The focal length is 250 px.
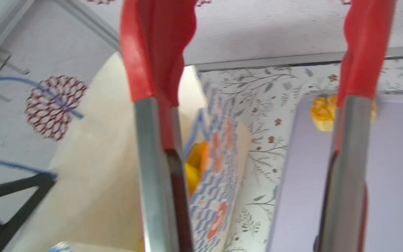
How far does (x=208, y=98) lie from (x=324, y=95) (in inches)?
11.43

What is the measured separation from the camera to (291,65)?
0.55 meters

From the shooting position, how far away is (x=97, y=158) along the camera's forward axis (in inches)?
15.30

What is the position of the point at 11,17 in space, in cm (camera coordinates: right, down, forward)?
(-42.8, -23.9, 65.5)

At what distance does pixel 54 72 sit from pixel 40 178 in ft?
1.64

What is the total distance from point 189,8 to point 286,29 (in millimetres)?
515

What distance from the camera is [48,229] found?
13.15 inches

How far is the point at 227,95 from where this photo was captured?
64.1 cm

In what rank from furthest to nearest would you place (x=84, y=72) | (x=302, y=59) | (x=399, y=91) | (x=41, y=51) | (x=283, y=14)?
(x=84, y=72)
(x=41, y=51)
(x=302, y=59)
(x=283, y=14)
(x=399, y=91)

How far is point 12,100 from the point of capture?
0.69m

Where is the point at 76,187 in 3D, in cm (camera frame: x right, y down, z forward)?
(-15.8, 7.3, 36.6)

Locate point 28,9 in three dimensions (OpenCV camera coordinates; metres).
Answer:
(-0.418, -0.275, 0.693)

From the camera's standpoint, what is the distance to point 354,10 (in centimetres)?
6.3

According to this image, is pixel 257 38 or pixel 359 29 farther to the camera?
pixel 257 38

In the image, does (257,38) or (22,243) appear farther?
(257,38)

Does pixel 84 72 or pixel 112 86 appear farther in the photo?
pixel 84 72

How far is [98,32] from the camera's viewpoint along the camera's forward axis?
80.5 cm

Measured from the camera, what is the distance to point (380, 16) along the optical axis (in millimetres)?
56

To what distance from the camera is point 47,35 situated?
28.70 inches

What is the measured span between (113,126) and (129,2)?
342 millimetres

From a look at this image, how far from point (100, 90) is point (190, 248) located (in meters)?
0.35

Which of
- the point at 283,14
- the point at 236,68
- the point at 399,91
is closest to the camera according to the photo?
the point at 399,91

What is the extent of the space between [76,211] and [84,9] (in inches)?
23.43
